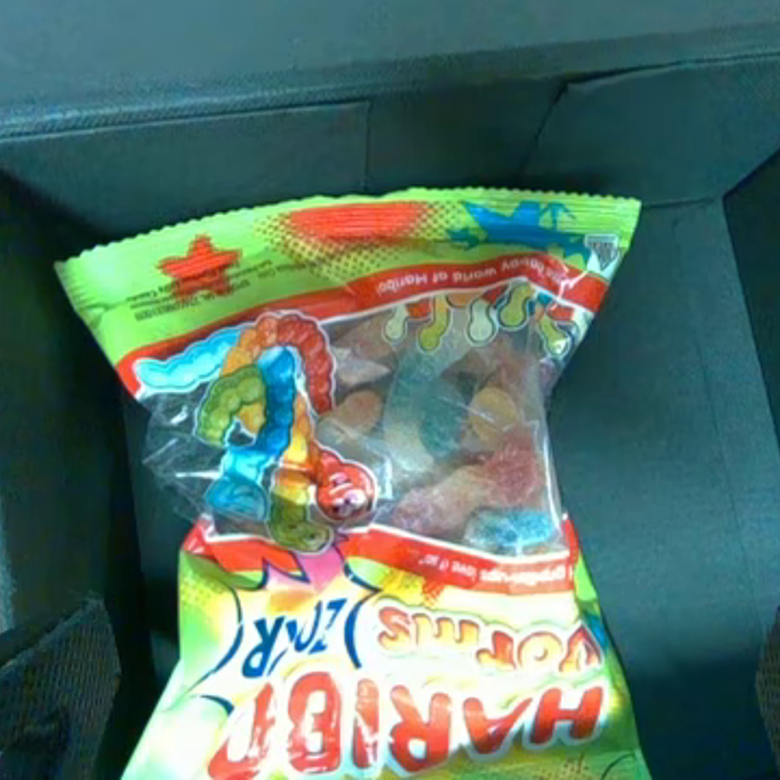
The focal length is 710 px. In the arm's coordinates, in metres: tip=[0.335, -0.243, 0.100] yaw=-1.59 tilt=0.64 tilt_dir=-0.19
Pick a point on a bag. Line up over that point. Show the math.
Bag: pixel (438, 694)
Going straight down, the gripper lands at: (390, 583)
Error right in the picture ≈ 0.011 m
Error up in the picture ≈ -0.025 m
Picture right, in the arm's axes = (cos(yaw), sin(yaw)) = (cos(-1.59), sin(-1.59)) = (-0.019, -1.000)
Picture up, in the arm's axes = (-sin(yaw), cos(yaw)) = (1.000, -0.019)
Move = error right · picture right + error up · picture up = 0.011 · (-0.019, -1.000) + (-0.025) · (1.000, -0.019) = (-0.025, -0.011) m
Goal = tip + move = (0.335, -0.243) + (-0.025, -0.011) = (0.310, -0.254) m
Distance to move = √((-0.025)² + (-0.011)²) = 0.027 m
Lined up already (within 0.02 m)? 0.027 ≥ 0.02, so no
